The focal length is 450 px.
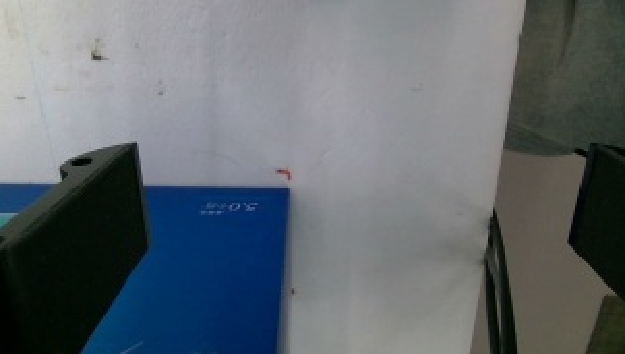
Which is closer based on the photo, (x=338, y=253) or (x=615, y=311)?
(x=338, y=253)

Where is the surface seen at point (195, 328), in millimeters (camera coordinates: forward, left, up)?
(183, 46, -60)

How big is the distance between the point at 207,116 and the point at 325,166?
0.268ft

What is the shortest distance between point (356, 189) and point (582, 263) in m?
1.02

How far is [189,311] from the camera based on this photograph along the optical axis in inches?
7.56

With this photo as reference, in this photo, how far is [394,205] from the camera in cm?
30.7

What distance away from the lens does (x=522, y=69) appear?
0.35 m

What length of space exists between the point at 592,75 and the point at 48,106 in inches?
15.34

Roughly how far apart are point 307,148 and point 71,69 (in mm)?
151

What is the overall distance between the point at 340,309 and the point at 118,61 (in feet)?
0.75

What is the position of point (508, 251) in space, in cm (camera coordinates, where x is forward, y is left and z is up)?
(105.3, -45.8, -17.3)

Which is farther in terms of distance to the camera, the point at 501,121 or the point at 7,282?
the point at 501,121

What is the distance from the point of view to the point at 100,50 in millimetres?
264

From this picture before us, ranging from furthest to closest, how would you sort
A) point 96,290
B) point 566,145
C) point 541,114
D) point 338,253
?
1. point 566,145
2. point 541,114
3. point 338,253
4. point 96,290

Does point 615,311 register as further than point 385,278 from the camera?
Yes

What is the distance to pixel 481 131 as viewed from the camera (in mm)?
287

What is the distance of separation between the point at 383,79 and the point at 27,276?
0.778 feet

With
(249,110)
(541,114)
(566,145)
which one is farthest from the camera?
(566,145)

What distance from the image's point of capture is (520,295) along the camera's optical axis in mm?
1112

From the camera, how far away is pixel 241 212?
26.9 centimetres

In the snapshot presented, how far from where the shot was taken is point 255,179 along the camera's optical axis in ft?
0.98

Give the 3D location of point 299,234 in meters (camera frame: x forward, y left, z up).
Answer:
(0.316, 0.009, -0.040)

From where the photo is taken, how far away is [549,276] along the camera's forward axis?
1092mm
